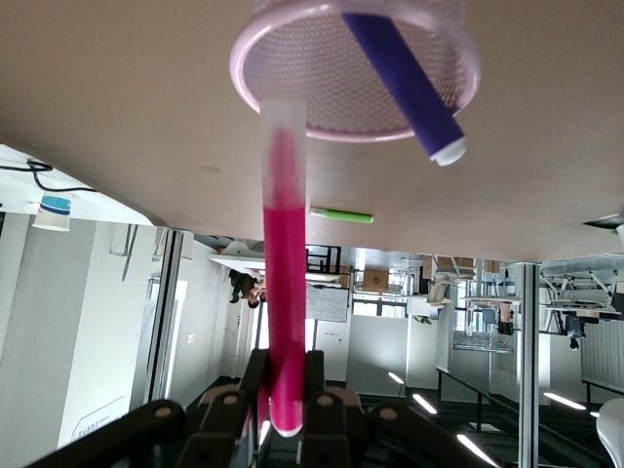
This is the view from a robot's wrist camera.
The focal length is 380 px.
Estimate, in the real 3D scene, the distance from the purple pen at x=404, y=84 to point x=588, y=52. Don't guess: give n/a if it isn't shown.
about 19.0 cm
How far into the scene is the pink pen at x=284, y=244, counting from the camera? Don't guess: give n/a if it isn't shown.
about 12.9 cm
